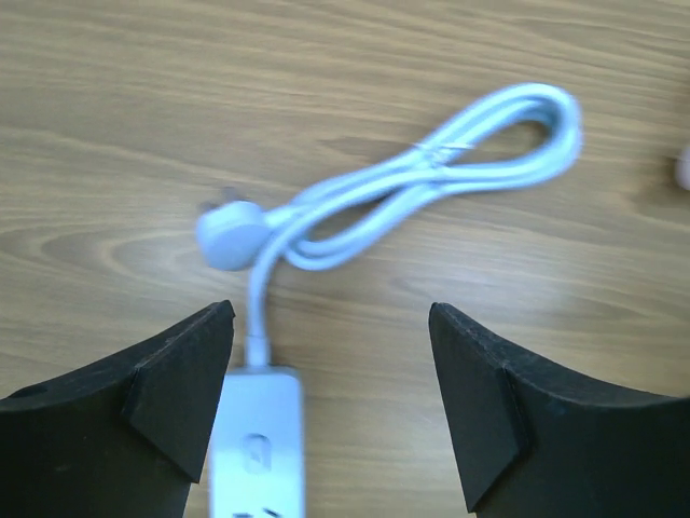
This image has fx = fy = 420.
closer to camera: the point at (x=292, y=407) or the point at (x=673, y=299)?
The point at (x=292, y=407) is closer to the camera.

Quick one: depth of the white power strip at pixel (x=257, y=442)?
It's 20.2 cm away.

Judge whether the point at (x=437, y=459) lies more than 40 cm away from the camera.
No

How much distance separates the camera from the point at (x=132, y=168)?
Around 22.7 cm.

